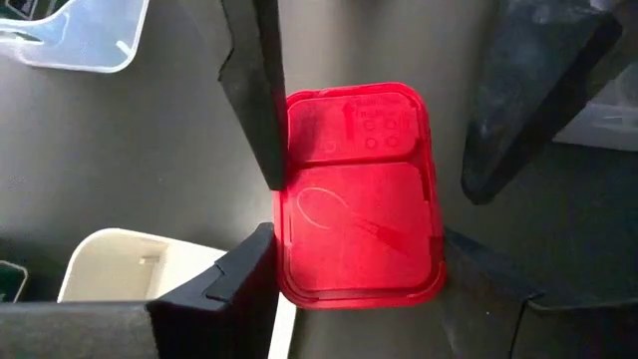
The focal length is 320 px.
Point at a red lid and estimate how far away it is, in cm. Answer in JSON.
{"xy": [360, 225], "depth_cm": 9.3}
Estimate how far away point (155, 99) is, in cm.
29.6
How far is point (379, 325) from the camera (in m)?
0.251
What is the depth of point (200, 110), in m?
0.291
